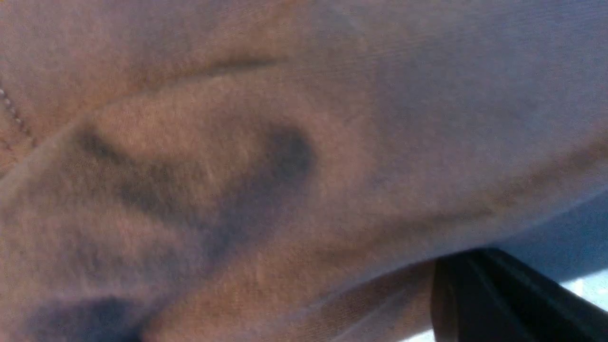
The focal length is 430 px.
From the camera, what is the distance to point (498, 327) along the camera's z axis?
0.085m

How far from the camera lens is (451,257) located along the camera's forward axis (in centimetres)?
11.1

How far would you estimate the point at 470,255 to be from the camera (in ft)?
0.366

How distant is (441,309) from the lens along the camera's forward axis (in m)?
0.107

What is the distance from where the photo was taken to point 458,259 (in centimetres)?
11.0

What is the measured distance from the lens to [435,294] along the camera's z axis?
0.377 feet

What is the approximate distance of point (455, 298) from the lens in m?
0.096

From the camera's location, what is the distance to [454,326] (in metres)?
0.093

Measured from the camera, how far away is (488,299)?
93 millimetres
